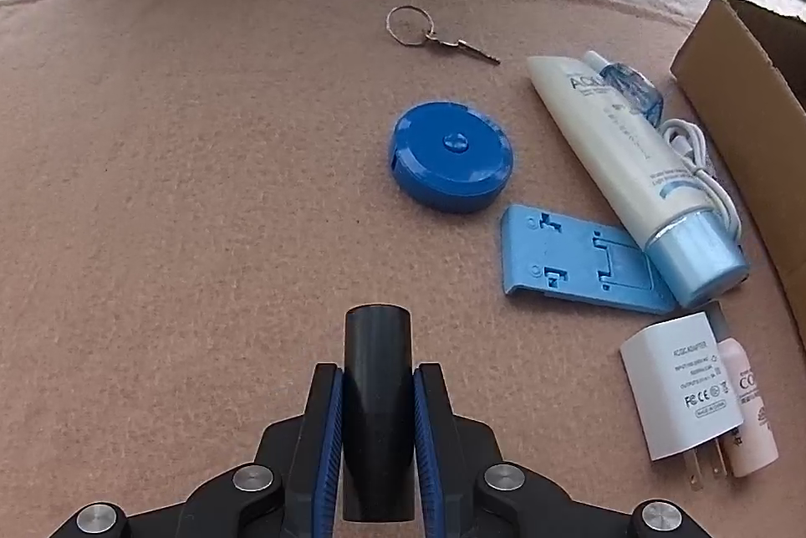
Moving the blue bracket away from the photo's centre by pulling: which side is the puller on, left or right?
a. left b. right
b. right

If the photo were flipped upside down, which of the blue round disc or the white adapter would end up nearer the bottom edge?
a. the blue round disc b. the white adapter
a. the blue round disc

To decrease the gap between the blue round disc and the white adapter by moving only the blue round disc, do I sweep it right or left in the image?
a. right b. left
a. right

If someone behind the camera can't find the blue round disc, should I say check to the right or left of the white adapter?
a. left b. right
a. left

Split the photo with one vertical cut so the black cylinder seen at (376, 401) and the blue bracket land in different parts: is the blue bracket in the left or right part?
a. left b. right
b. right

